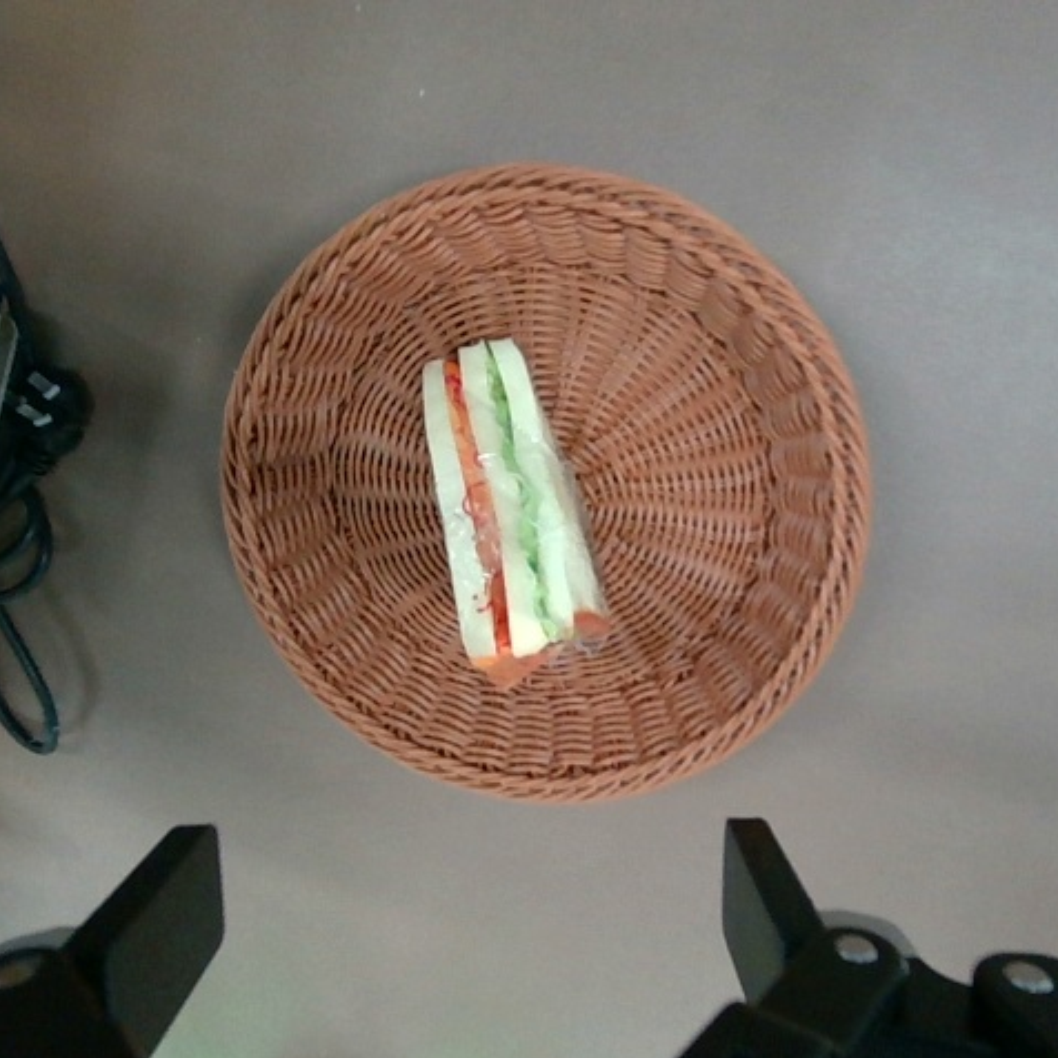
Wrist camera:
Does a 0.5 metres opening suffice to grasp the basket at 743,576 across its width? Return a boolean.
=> true
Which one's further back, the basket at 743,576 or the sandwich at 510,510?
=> The basket, I'd say.
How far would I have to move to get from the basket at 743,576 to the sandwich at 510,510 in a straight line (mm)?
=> The distance is about 141 millimetres.
